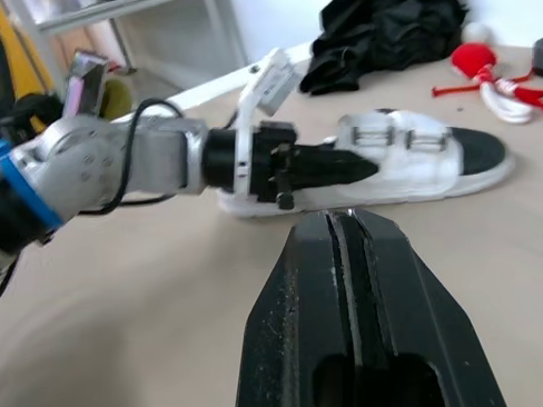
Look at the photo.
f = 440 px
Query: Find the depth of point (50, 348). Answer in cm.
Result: Looking through the camera, point (50, 348) is about 31.8 cm away.
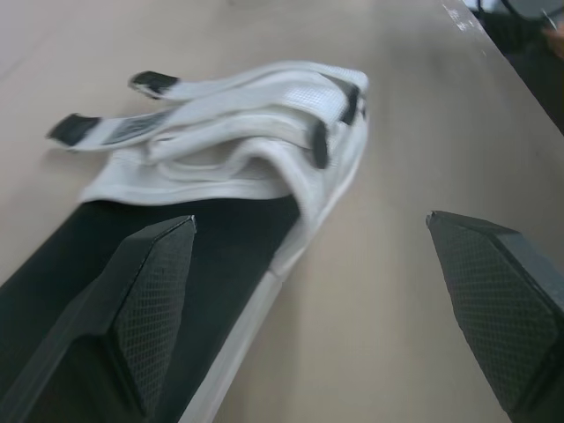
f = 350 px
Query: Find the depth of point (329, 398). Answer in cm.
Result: Looking through the camera, point (329, 398) is about 13.4 cm away.
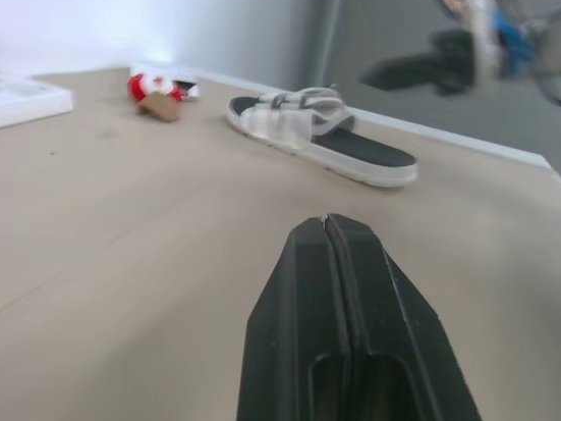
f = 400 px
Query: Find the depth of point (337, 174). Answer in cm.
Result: Looking through the camera, point (337, 174) is about 46.3 cm away.
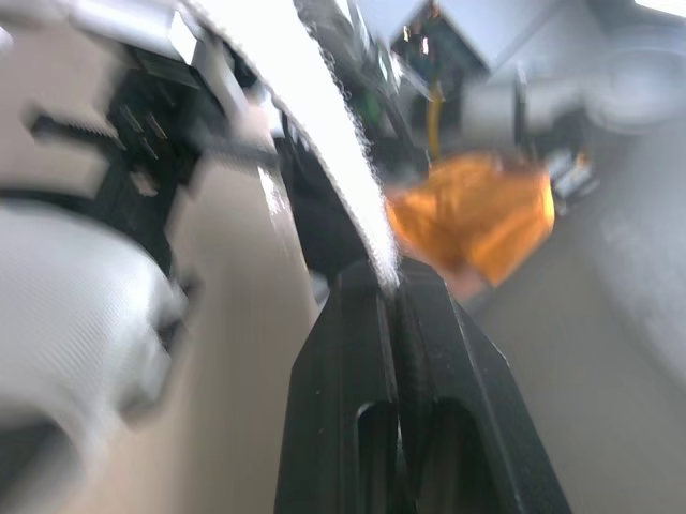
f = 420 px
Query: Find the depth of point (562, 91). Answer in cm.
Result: Looking through the camera, point (562, 91) is about 31.6 cm away.
